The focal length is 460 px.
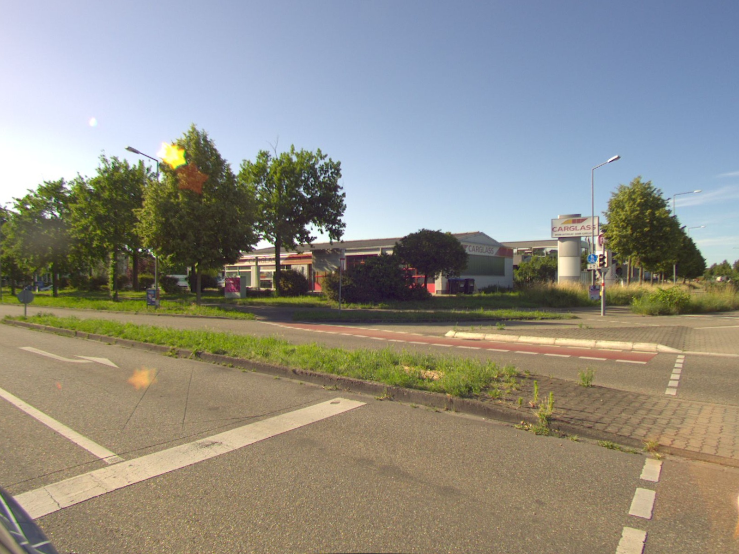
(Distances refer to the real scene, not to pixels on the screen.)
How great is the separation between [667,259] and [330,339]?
1154 inches

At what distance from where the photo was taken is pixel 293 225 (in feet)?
99.2

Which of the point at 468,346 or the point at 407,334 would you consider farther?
the point at 407,334

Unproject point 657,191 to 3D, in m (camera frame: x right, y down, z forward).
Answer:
(19.55, -5.63, 31.24)

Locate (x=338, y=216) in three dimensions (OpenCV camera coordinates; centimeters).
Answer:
(-217, -412, 3207)

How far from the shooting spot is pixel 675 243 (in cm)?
3194

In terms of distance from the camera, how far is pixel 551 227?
35.2m

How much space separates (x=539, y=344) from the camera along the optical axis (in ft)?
40.7

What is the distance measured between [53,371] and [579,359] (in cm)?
997

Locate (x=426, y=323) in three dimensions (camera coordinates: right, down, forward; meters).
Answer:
(2.52, 2.01, 20.34)

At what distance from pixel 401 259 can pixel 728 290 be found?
22.5 metres

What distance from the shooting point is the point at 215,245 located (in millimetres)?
24774

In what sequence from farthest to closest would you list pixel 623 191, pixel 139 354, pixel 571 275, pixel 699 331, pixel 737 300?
pixel 571 275 > pixel 623 191 > pixel 737 300 > pixel 699 331 > pixel 139 354

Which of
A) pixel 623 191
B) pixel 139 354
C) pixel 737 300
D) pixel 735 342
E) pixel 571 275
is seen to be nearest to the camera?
pixel 139 354

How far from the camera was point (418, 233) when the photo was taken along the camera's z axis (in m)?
29.9

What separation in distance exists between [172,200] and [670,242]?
31.7 metres

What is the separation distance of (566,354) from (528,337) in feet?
8.35

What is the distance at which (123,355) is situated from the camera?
32.5 ft

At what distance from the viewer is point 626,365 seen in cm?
880

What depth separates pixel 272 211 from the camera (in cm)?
2914

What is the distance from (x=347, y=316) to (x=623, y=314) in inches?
549

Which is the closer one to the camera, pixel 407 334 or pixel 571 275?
pixel 407 334

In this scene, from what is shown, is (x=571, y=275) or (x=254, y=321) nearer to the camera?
(x=254, y=321)
